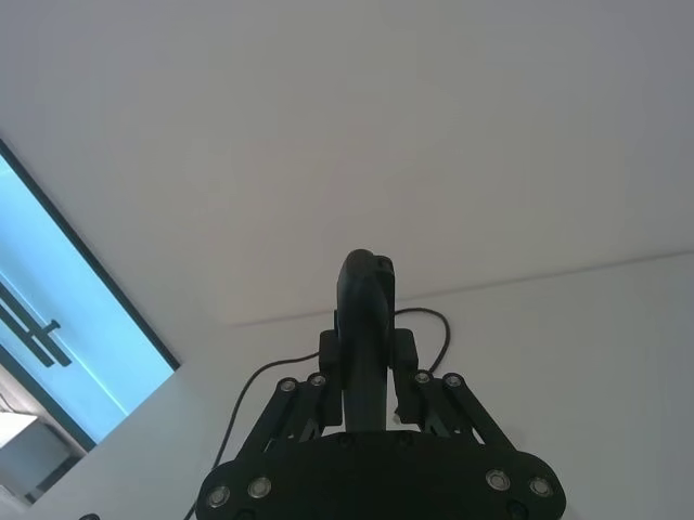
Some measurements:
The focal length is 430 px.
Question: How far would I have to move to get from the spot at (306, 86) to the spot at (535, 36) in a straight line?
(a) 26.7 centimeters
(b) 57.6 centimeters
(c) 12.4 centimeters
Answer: a

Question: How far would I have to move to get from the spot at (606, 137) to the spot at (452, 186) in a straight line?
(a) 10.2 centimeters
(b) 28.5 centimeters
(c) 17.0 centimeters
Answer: c

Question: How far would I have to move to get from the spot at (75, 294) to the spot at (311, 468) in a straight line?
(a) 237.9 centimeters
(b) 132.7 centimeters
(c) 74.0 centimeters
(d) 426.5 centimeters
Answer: b

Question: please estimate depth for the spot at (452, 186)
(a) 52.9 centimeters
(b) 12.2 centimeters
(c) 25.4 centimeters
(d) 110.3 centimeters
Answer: a

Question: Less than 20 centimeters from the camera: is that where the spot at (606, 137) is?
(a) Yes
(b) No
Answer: b

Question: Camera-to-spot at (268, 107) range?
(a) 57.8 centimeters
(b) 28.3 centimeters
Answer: a

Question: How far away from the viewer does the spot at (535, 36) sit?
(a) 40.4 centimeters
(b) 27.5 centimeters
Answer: a

